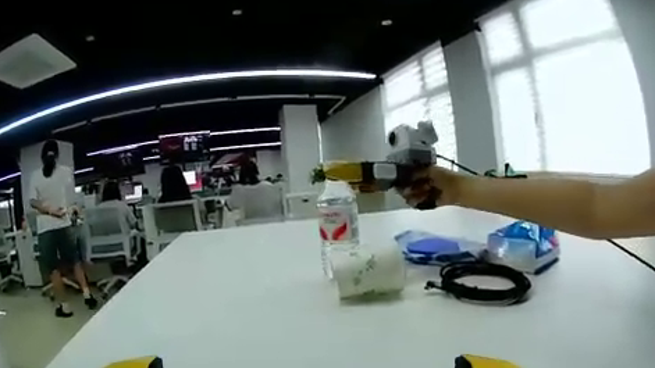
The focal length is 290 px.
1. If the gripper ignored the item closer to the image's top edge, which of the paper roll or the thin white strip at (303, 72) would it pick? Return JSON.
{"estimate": "the paper roll"}
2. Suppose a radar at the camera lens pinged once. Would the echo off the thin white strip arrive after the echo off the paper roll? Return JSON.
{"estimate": "yes"}
